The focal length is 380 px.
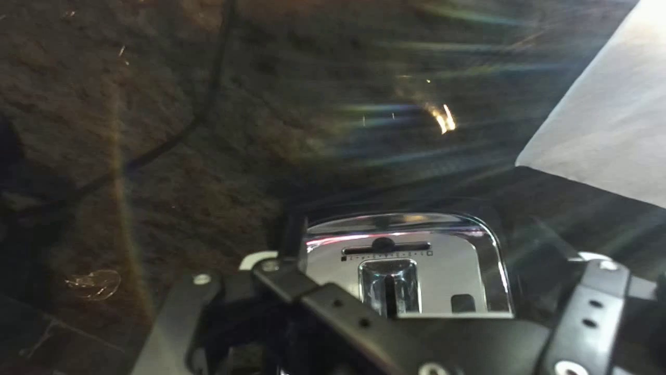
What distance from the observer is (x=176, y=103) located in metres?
0.236

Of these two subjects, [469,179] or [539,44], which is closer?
[539,44]

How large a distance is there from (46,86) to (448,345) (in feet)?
0.872

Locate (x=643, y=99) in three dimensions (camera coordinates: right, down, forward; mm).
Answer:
(177, -51, 220)

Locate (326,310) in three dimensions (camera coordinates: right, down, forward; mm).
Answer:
(-2, 28, 89)

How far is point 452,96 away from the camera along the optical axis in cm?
22.5

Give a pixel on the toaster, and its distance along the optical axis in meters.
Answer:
(447, 276), 0.226 meters

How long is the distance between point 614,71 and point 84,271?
453 millimetres

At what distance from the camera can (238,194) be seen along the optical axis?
290 mm

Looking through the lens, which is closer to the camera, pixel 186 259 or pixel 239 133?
pixel 239 133

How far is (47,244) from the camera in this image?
343mm

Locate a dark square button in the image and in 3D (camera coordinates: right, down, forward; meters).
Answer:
(462,302), at (0.072, 0.065, 0.217)

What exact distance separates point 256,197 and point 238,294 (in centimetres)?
18.5

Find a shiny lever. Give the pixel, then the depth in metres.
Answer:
[385,267], 0.235 metres

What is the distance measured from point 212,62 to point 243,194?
105 mm

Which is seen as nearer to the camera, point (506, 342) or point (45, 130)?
point (506, 342)

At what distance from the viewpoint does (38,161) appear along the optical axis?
0.897 ft

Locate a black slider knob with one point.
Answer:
(384, 244)

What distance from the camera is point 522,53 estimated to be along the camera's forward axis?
206 mm

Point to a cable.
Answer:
(207, 98)

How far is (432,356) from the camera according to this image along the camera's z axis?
7.3 centimetres

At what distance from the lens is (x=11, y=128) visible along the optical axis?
25.4 cm
